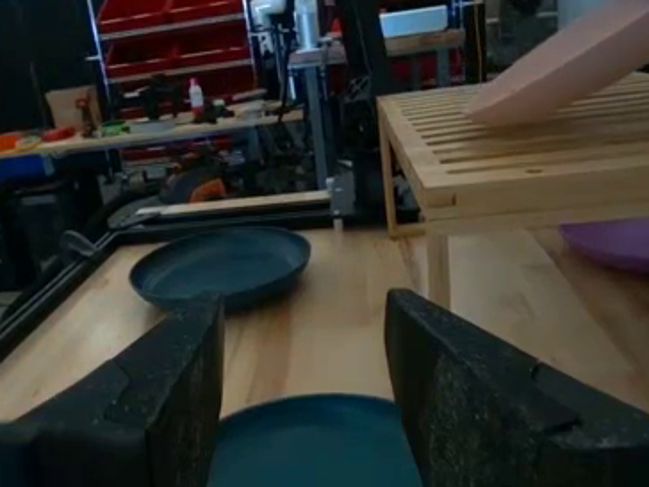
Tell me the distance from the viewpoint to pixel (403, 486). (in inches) 13.0in
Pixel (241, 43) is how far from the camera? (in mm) 3585mm
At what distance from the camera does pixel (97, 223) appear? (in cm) 302.8cm
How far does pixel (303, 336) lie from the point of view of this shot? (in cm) 51.4cm
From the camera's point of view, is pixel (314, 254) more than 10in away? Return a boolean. true
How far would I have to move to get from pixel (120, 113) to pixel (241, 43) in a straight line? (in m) 0.885m
